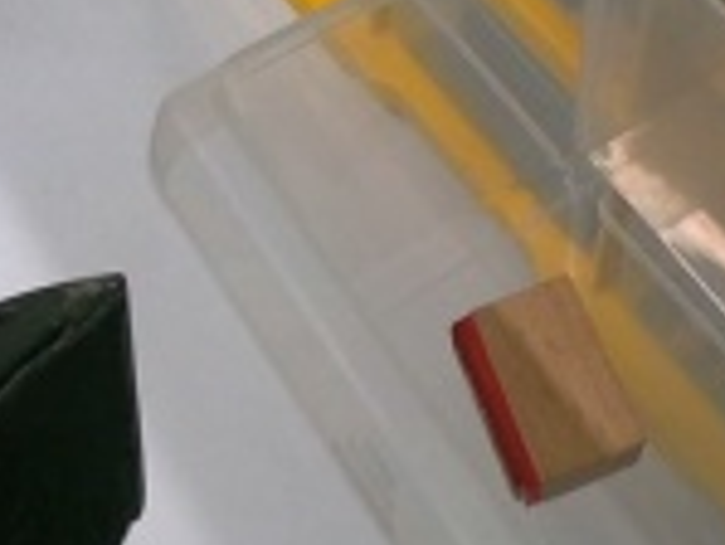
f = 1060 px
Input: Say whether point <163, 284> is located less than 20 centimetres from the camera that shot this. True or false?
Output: false
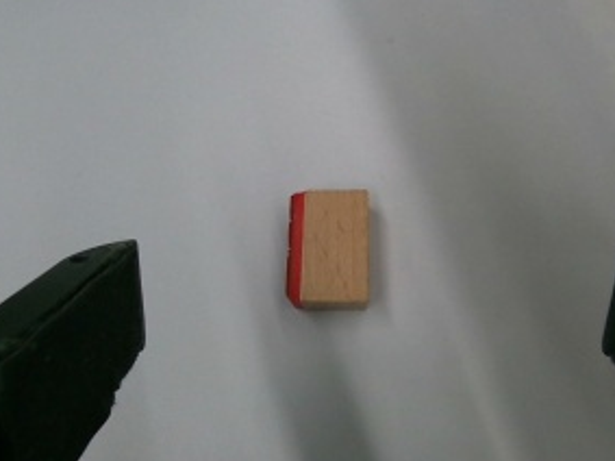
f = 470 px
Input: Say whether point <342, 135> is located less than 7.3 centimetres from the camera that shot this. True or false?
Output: false
